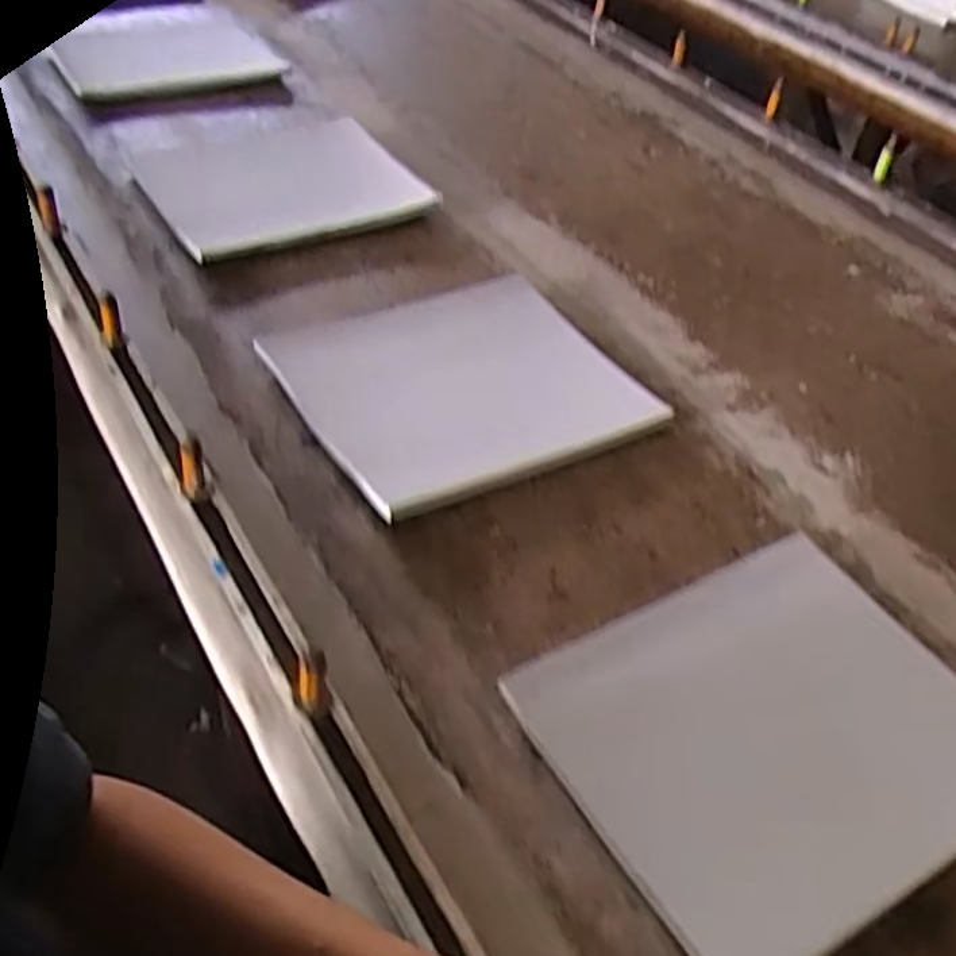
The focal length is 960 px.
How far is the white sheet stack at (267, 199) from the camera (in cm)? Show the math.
Edge pixels: (132, 159), (439, 203)
Physical span ≈ 34.4 cm
Apparent span = √((439 − 132)² + (203 − 159)²) = 310 px
Distance from the camera = focal length × physical span / apparent span = 960 × 34.4 / 310 = 106.5 cm
